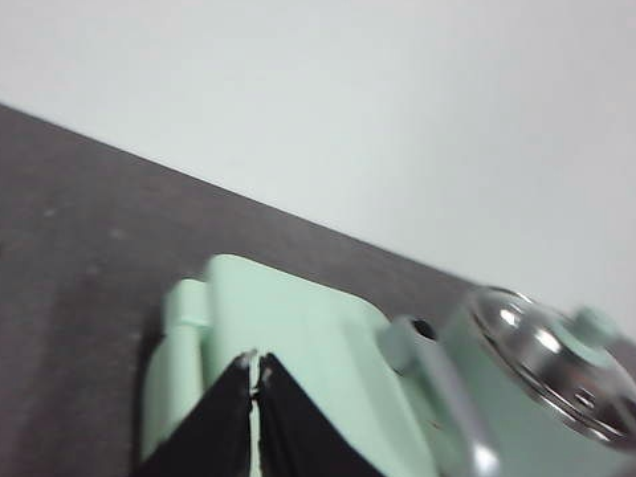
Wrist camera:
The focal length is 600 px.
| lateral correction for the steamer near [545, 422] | Right |
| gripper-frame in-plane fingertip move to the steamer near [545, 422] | Right: 7 in / down: 7 in |
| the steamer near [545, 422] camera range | 15 in |
